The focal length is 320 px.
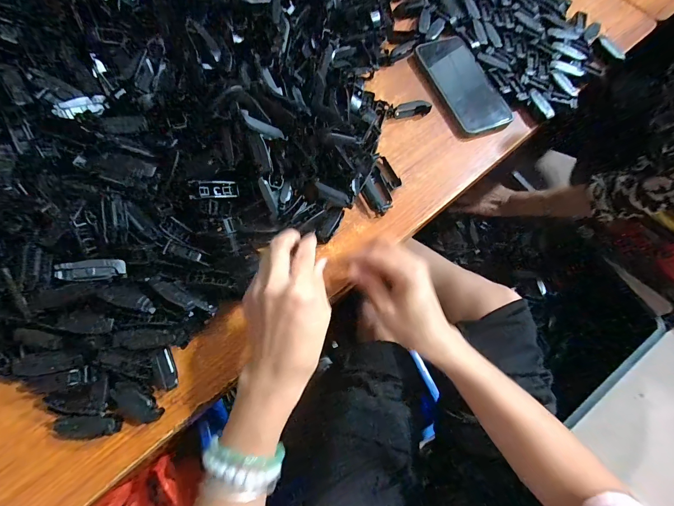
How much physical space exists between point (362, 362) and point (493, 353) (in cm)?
17.3

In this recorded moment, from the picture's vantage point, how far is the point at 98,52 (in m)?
0.341

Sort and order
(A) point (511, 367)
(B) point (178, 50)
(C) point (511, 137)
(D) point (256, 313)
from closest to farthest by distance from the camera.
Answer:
(D) point (256, 313) < (B) point (178, 50) < (A) point (511, 367) < (C) point (511, 137)

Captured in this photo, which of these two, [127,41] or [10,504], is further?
[127,41]

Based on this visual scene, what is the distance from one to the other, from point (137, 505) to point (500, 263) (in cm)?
95.6

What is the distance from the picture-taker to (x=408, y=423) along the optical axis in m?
0.421

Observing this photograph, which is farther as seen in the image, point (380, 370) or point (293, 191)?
point (380, 370)

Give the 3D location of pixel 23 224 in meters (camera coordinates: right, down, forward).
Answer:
(-0.264, -0.024, 0.265)

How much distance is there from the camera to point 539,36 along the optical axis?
47.7 centimetres

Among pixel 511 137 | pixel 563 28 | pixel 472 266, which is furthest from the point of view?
pixel 472 266

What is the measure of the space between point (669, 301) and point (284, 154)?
869mm

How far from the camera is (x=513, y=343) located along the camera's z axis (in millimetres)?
397

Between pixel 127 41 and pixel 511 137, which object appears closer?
pixel 127 41

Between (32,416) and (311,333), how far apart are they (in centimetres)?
26.8

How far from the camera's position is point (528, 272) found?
0.746 m

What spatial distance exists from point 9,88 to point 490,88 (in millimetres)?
565

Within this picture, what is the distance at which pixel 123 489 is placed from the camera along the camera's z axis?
25.42 inches

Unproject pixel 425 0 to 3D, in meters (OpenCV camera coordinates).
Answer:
(0.139, -0.396, 0.496)

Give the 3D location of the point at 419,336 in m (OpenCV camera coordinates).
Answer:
(0.071, 0.072, 0.274)

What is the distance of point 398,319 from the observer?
275 mm

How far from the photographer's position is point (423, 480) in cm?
39.0

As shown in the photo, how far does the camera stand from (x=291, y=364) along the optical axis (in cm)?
24.0

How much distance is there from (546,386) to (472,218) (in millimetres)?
468
